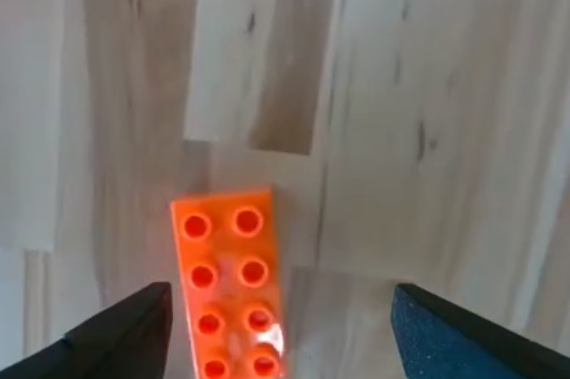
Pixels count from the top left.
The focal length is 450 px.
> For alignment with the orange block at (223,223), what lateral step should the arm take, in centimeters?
left: 1.8 cm
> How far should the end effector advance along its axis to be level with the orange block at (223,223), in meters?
around 0.035 m
